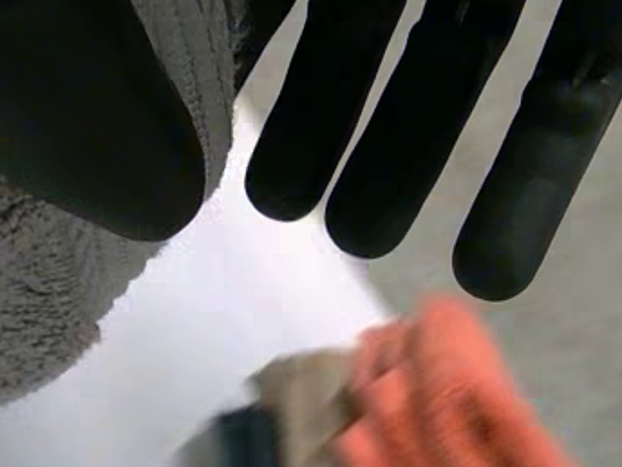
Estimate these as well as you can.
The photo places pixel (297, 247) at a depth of 67.0 centimetres.
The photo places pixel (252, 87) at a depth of 74.8 centimetres.
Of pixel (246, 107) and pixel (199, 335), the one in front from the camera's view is pixel (199, 335).
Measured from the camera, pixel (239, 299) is 54.4 centimetres away.
